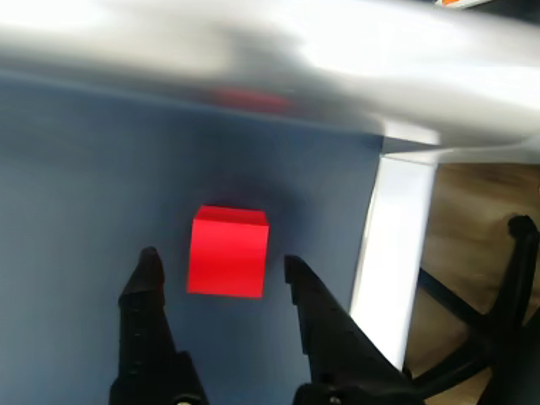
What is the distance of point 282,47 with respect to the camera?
4.9cm

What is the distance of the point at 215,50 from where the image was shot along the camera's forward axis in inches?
1.93

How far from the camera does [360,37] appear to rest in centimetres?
4.8

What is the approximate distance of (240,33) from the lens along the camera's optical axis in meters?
0.048

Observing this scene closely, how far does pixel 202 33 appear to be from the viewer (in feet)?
0.156

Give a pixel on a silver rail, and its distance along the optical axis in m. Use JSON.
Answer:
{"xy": [242, 37], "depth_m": 0.048}

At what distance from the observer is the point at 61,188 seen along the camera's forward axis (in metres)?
0.139

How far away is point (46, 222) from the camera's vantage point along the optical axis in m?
0.139

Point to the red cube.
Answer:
[229, 252]

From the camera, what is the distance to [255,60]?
0.164ft

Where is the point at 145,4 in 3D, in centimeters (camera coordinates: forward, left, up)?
(4.6, 1.7, 2.7)
